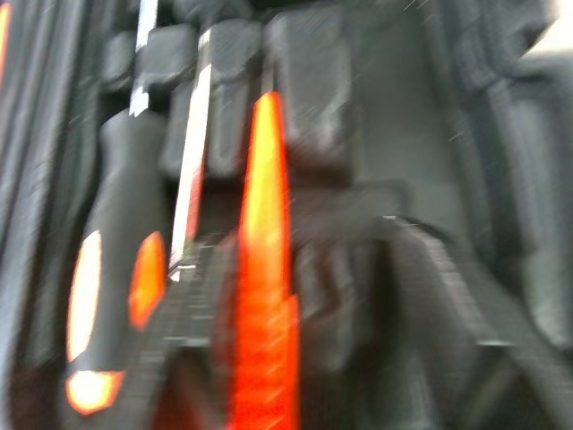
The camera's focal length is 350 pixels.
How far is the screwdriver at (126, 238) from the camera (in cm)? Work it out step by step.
True size: about 8.0 cm
Opposite edges: (94, 411), (151, 111)
Size in pixels = sqrt((151 - 94)^2 + (411 - 111)^2) = 305 px
Depth = focal length * true size / size in pixels = 350 * 8.0 / 305 = 9.2 cm
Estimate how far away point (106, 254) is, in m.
0.090
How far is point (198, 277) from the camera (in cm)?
7.8
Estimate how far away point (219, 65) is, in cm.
10.2
